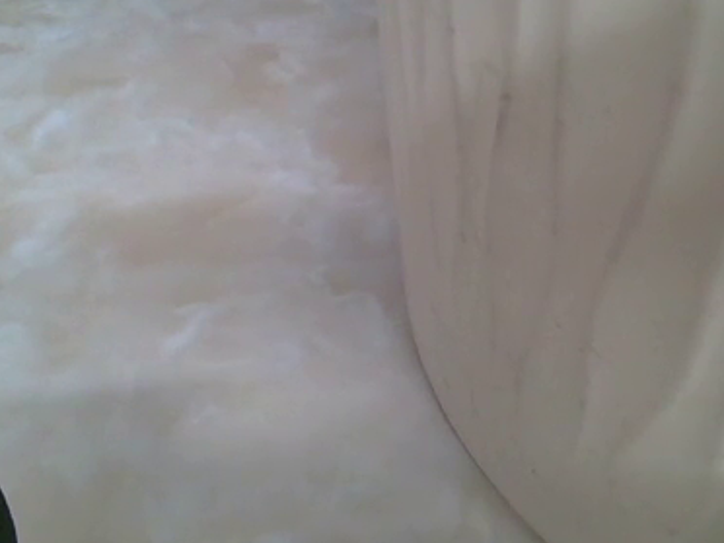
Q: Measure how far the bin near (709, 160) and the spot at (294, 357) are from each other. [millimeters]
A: 140 millimeters
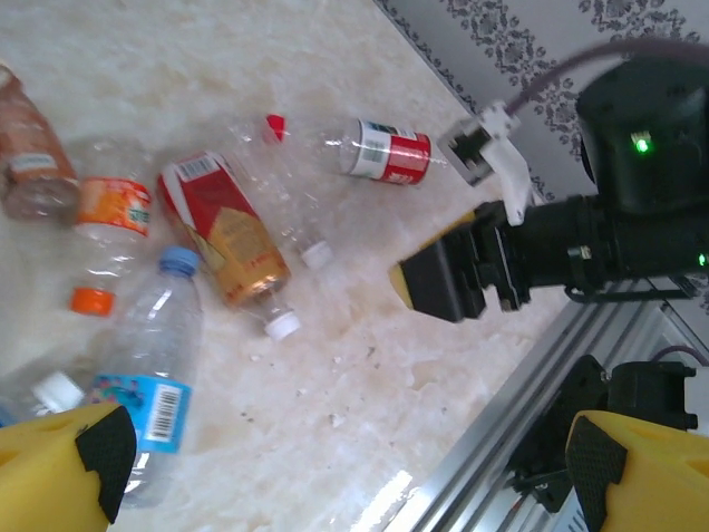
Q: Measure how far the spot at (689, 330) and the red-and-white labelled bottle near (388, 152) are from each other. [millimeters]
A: 562 millimeters
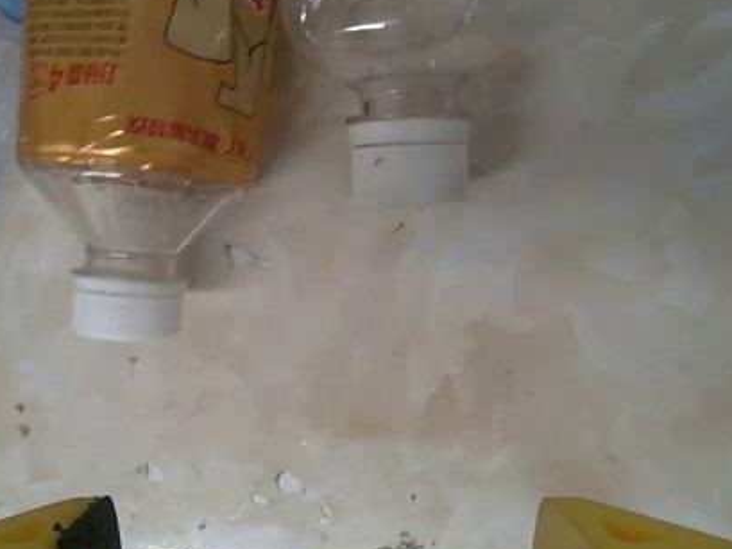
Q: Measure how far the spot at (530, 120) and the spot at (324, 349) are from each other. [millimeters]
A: 90 millimeters
